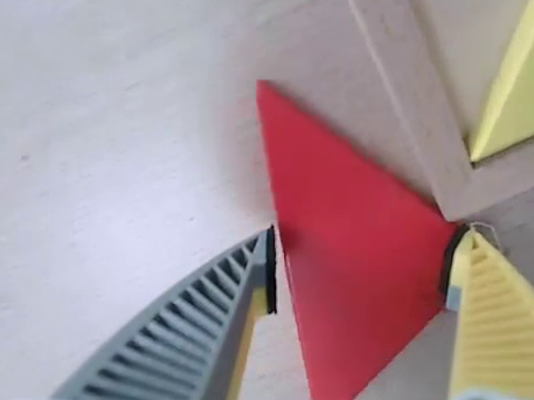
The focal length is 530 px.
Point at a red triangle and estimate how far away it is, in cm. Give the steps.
Pixel: (365, 243)
Opposite edges: (285, 256), (454, 225)
Size in the image = sqrt((454 - 285)**2 + (256 - 225)**2) = 172 px
Physical size ~ 4.1 cm
Distance = focal length * physical size / size in the image = 530 * 4.1 / 172 = 12.6 cm
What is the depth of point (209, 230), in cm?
13.1
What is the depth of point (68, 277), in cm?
13.6
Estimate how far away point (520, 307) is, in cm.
10.0
